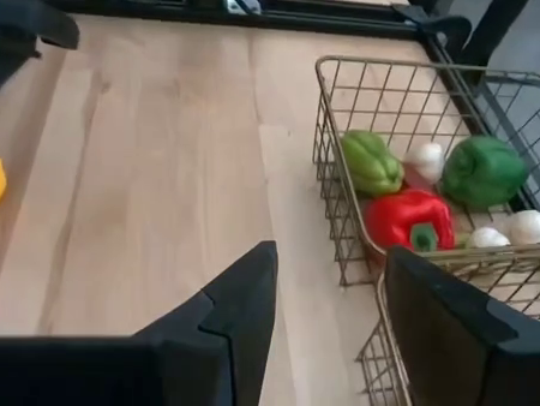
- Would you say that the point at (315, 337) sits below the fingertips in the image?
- yes
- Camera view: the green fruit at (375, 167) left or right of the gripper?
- right
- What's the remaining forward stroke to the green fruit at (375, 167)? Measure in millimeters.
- approx. 259 mm
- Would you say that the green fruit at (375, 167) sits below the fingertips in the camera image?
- no
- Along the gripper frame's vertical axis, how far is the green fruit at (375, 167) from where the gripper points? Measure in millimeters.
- down 53 mm
